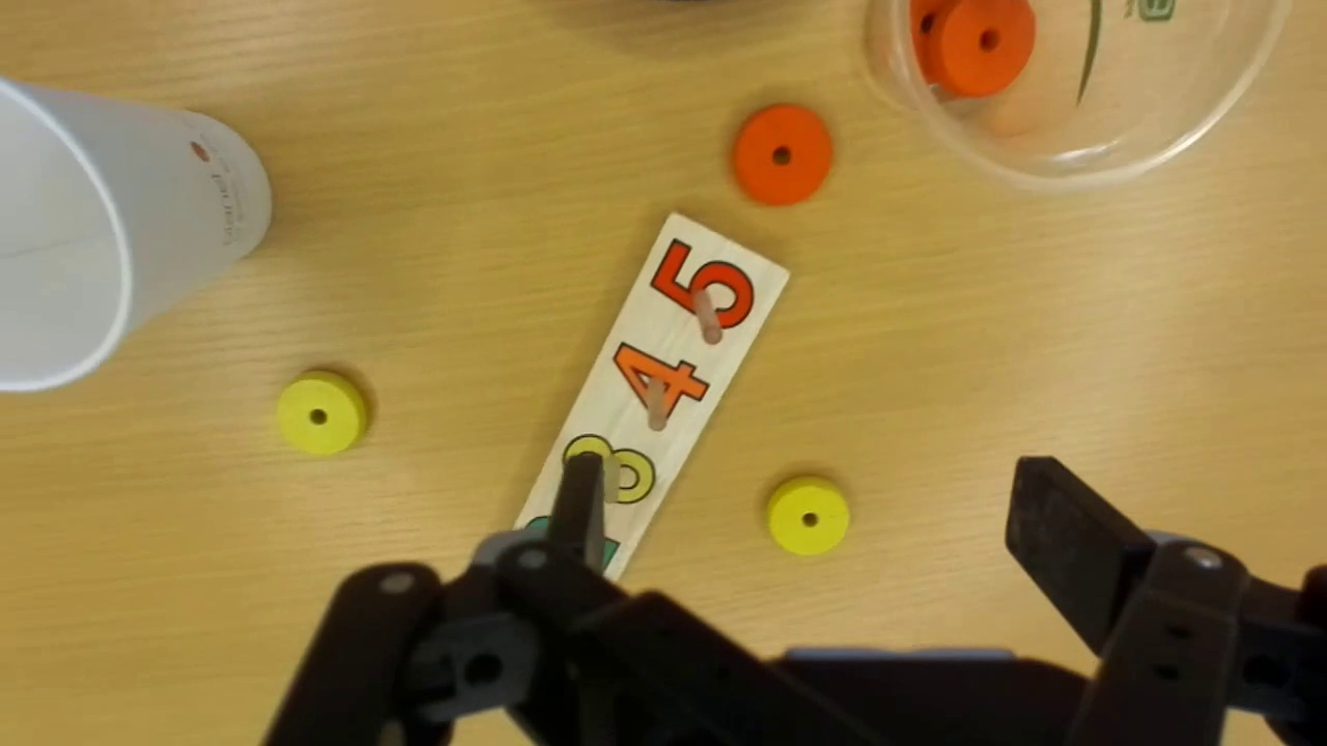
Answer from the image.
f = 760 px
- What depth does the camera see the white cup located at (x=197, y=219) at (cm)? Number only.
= 24.2
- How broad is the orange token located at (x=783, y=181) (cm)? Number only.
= 3.9
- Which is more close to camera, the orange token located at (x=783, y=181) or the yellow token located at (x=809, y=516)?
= orange token
